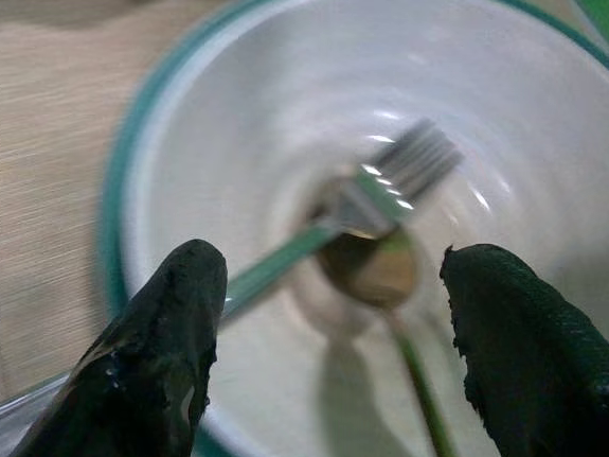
Which is the more faraway one, the spot at (334, 116) or the fork at (375, 196)?
Answer:
spot at (334, 116)
Which is the more faraway one, the spot at (479, 295) or the spot at (310, 85)?
Answer:
spot at (310, 85)
Please tell me the depth of the spot at (294, 17) as seen from the camera. Use mm.
Answer:
136
